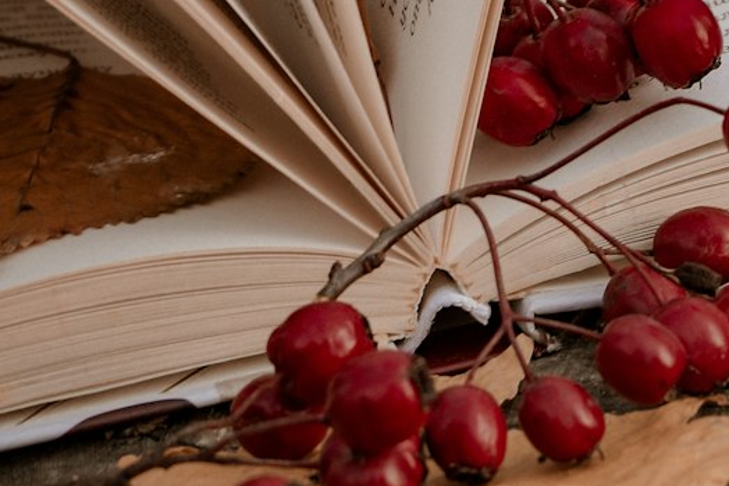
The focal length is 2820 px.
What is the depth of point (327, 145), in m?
0.361
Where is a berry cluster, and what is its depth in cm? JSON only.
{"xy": [462, 429], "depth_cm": 32.9}
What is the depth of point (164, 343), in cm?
36.3
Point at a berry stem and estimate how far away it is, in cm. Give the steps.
Location: (587, 226)
Opposite edges: (525, 188), (658, 272)
Size in pixels = sqrt((658 - 525)^2 + (272 - 188)^2) = 157 px
Physical size ≈ 2.0 cm
Distance = focal length * physical size / size in pixels = 2820 * 2.0 / 157 = 35.9 cm
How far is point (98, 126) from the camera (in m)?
0.391
